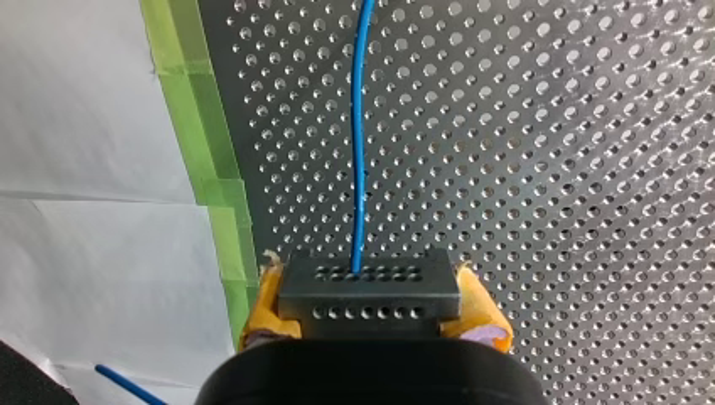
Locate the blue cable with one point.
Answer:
(358, 127)

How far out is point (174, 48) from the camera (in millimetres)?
413

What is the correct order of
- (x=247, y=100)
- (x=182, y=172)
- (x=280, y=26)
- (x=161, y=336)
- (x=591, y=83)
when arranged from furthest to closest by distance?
(x=161, y=336) → (x=182, y=172) → (x=247, y=100) → (x=280, y=26) → (x=591, y=83)

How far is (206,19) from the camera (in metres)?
0.398

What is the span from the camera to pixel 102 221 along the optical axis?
0.513 m

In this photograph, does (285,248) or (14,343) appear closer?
(285,248)

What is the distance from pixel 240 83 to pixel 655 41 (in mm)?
306

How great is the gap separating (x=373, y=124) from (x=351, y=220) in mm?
90

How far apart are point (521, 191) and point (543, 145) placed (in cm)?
4.0

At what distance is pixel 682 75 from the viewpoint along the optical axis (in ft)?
1.146

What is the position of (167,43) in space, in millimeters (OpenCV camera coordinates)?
(-155, -140, 413)

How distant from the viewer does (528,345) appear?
470mm

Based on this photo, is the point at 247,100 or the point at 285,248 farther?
the point at 285,248

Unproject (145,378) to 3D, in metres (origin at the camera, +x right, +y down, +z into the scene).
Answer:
(-0.259, 0.196, 0.618)

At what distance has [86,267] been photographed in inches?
21.71

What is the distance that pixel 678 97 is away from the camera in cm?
35.6

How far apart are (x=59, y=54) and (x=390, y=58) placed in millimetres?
287

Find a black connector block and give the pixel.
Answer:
(368,304)

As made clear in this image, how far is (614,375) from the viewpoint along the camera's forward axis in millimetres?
466
